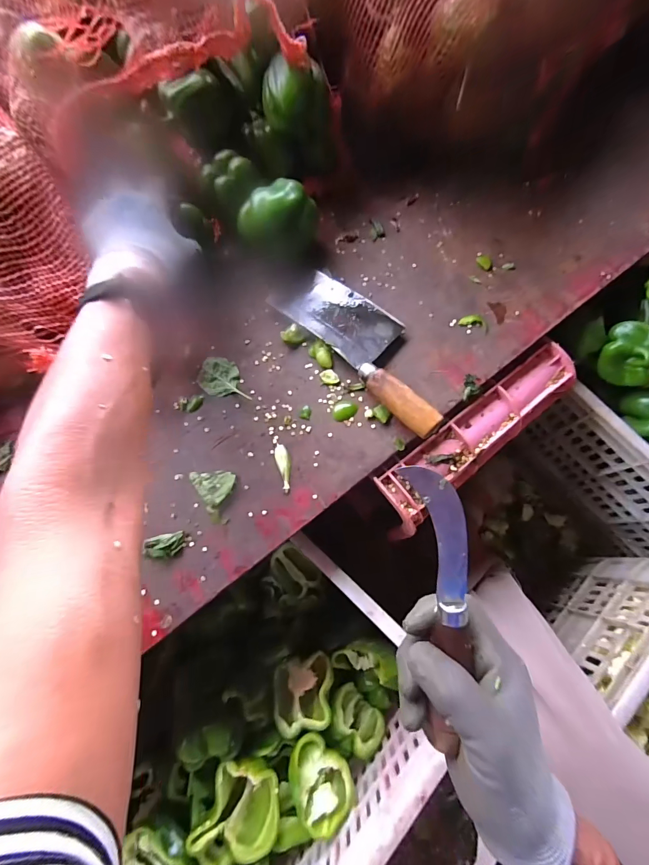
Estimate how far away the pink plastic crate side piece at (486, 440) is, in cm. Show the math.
Opposite edges: (388, 535), (572, 362)
Physical span ~ 29.3 cm
Span in the image = sqrt((572 - 388)**2 + (535 - 362)**2) = 253 px
Focal length ~ 380 px
Depth = focal length * physical span / span in the image = 380 * 29.3 / 253 = 44.0 cm
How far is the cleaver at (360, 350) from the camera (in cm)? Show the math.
Opposite edges: (286, 280), (442, 421)
Physical span ~ 23.4 cm
Span in the image = sqrt((442 - 286)**2 + (421 - 280)**2) = 210 px
Depth = focal length * physical span / span in the image = 380 * 23.4 / 210 = 42.3 cm
